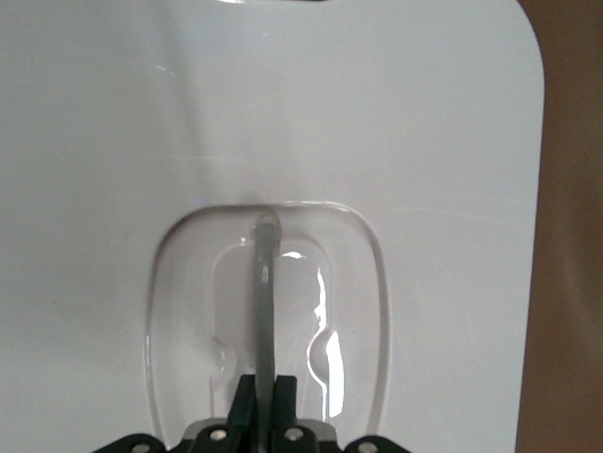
**15 inches — is the lid at pixel x=186, y=313 closer than that to the camera?
a. No
b. Yes**
b

**Where along the depth axis is the surface at x=251, y=233, counting from the camera?
a. 11.2 inches
b. 2.2 inches
c. 3.8 inches
d. 6.5 inches**
d

**Looking at this photo, what's the depth of the surface at x=103, y=108?
a. 2.9 inches
b. 6.0 inches**
b

